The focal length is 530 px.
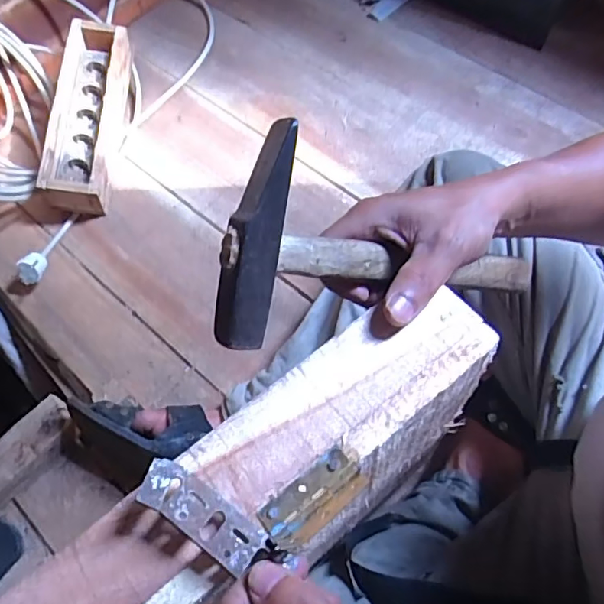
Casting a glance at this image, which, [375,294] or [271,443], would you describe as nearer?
[271,443]

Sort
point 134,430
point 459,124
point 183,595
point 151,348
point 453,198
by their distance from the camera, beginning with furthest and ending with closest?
point 459,124, point 151,348, point 134,430, point 453,198, point 183,595

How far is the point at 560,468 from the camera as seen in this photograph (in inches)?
18.83

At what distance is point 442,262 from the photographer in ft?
0.958

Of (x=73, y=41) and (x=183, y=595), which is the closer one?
(x=183, y=595)

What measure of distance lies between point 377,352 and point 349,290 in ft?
0.165

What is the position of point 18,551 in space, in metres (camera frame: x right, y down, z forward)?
(-0.335, 0.295, 0.640)

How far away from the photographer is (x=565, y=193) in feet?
1.194

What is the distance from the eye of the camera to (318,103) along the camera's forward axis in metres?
0.878

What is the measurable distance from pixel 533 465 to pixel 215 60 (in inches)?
32.33

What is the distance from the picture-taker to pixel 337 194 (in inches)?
32.22

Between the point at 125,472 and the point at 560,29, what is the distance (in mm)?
923

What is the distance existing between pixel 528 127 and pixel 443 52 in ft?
0.692

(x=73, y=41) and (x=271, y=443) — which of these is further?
(x=73, y=41)

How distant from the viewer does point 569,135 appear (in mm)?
803

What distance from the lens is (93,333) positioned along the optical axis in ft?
2.500

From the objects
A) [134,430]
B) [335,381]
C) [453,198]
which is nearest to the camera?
[335,381]

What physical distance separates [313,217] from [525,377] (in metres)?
0.378

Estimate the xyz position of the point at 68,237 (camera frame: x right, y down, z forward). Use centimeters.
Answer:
(-36.0, -10.0, 82.2)

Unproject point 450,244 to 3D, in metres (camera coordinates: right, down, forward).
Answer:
(0.083, -0.032, 0.294)

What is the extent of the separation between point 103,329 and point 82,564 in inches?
21.57

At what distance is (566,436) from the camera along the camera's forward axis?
0.496 metres

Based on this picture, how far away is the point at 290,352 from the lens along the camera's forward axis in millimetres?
624
